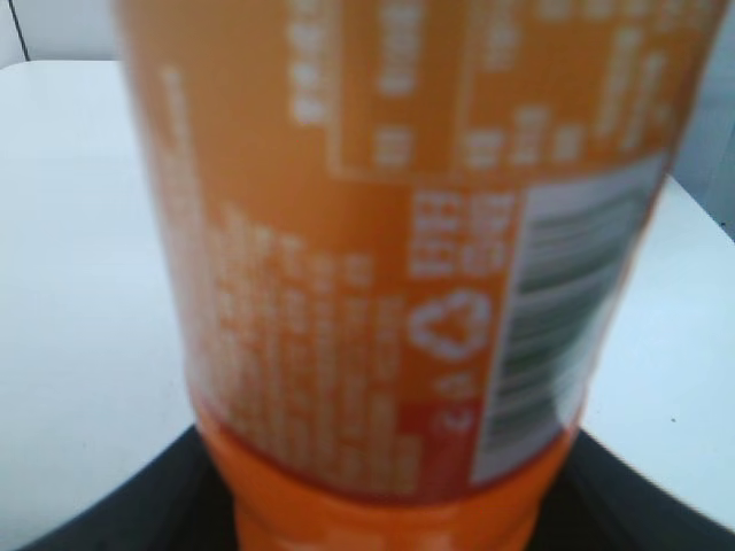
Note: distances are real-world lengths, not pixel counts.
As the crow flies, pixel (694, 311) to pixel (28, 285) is 12.7 inches.
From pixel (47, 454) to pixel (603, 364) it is 8.6 inches.
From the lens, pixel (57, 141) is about 16.9 inches away.
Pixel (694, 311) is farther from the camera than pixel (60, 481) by 2.9 inches.
